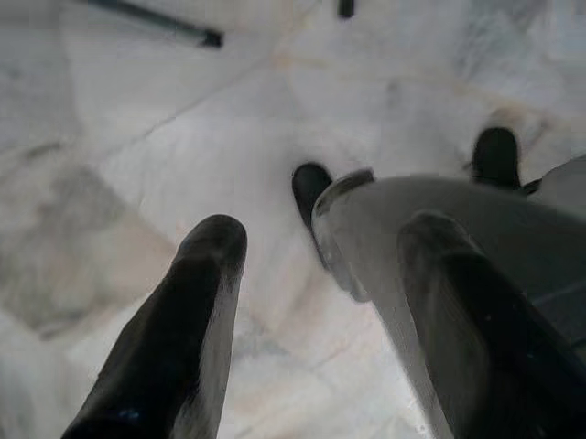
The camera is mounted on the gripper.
distance camera the spot at (142, 194)
I need it in mm. Roughly is fine. 578 mm
what's the real distance the spot at (275, 85) to the spot at (142, 194)
I need it in mm. Roughly is fine. 270 mm
what depth is the spot at (275, 85) at
I need it in mm. Roughly is fine. 556 mm
What's the range from the camera to the spot at (166, 39)? I need it in mm. Roughly is fine. 529 mm
What's the as-the-crow-flies distance from the spot at (83, 147) to the spot at (206, 161)? I need it in mm. Roughly is fine. 190 mm
How far into the scene is the spot at (206, 161), counting from the camera? I need it in mm. Roughly is fine. 574 mm
How much is the distance from the spot at (481, 95) to the spot at (166, 39)? I need it in mm. Roughly is fine. 487 mm
Work out how far the spot at (27, 317) is from the camera's viewpoint. I need it in mm. Roughly is fine. 608 mm
